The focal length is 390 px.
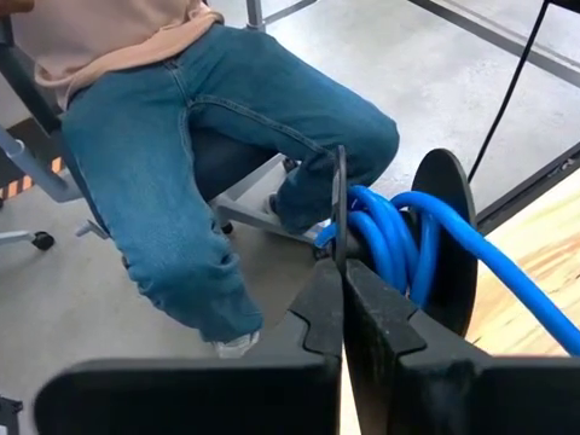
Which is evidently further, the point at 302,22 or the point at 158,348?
the point at 302,22

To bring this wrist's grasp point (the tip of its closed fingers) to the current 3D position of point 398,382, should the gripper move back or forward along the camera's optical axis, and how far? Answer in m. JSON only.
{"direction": "back", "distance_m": 0.050}

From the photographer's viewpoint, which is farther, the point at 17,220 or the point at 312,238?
the point at 17,220

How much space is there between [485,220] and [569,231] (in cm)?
6.4

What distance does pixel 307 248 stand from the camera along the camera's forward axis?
1204mm

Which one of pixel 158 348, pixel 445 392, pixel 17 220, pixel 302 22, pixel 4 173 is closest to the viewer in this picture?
pixel 445 392

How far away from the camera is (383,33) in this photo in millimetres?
1873

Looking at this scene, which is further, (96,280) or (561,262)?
(96,280)

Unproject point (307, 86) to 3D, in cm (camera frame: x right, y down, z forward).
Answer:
(3.2, -23.5, 69.5)

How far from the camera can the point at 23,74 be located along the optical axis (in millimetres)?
765

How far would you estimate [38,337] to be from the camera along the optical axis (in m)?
1.214

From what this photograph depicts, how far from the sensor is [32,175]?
0.820 meters

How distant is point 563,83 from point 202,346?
1.588m

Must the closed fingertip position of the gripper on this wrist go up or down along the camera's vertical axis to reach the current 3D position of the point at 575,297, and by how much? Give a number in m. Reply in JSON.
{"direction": "down", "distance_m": 0.041}

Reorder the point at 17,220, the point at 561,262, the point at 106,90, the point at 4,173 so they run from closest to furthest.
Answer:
the point at 561,262
the point at 106,90
the point at 17,220
the point at 4,173

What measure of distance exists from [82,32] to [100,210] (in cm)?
32.4

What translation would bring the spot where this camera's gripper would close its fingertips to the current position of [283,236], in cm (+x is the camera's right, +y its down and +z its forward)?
(-3.3, 4.1, 113.5)

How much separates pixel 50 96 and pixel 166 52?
275 millimetres

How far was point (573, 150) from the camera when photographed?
355mm

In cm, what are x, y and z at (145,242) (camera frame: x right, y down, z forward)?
(-20.2, 3.5, 55.3)

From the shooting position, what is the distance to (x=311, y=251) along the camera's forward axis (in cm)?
119.3

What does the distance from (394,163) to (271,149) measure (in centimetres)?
74.5

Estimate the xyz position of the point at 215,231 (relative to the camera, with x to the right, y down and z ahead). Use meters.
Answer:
(-0.113, 0.021, 0.601)

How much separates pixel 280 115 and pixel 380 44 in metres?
1.371

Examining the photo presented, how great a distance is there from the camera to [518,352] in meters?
0.266

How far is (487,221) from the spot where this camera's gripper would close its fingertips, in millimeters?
273

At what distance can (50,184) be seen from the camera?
0.838 metres
